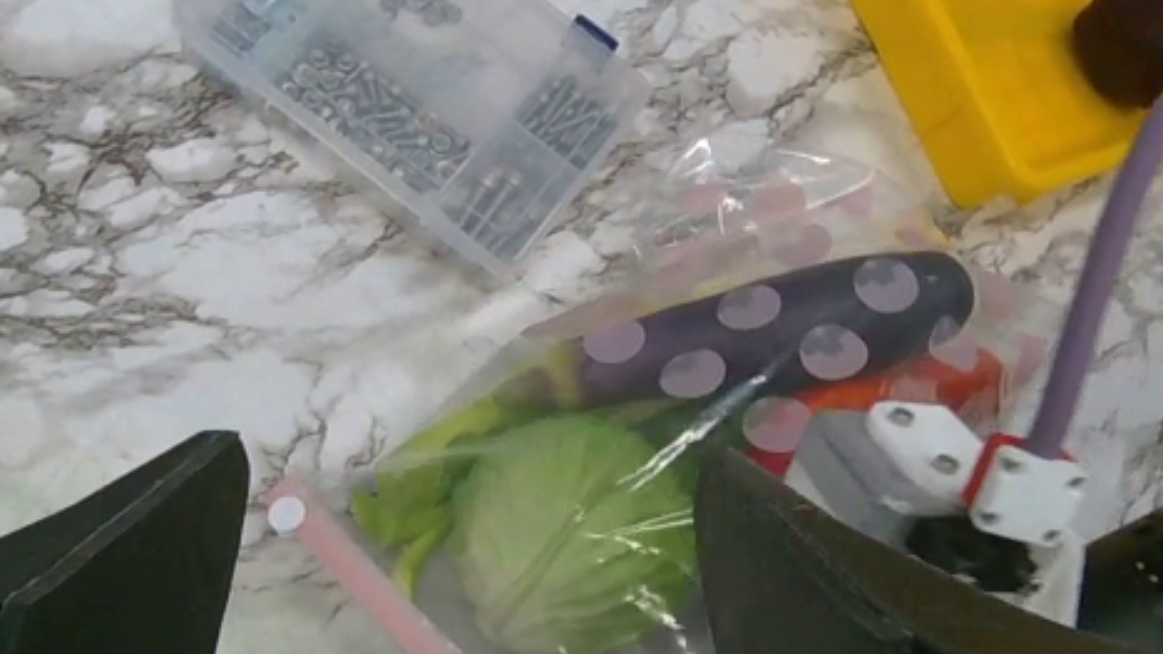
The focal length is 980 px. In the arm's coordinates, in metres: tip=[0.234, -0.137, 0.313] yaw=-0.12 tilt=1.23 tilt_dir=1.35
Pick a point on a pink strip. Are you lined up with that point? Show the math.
Pink strip: pixel (324, 533)
Where the gripper would land, going straight down: (311, 613)
Gap right in the image ≈ 0.001 m
Gap up in the image ≈ 0.030 m
Image right, in the arm's axes = (cos(yaw), sin(yaw)) = (cos(-0.12), sin(-0.12)) = (0.993, -0.120)
Image up, in the arm's axes = (-sin(yaw), cos(yaw)) = (0.120, 0.993)
Move = gap right × image right + gap up × image up = 0.001 × (0.993, -0.120) + 0.030 × (0.120, 0.993) = (0.005, 0.030) m
Goal = tip + move = (0.234, -0.137) + (0.005, 0.030) = (0.239, -0.107) m
Distance to move = √(0.005² + 0.030²) = 0.030 m
Lined up (within 0.02 m)? 0.030 ≥ 0.02, so no
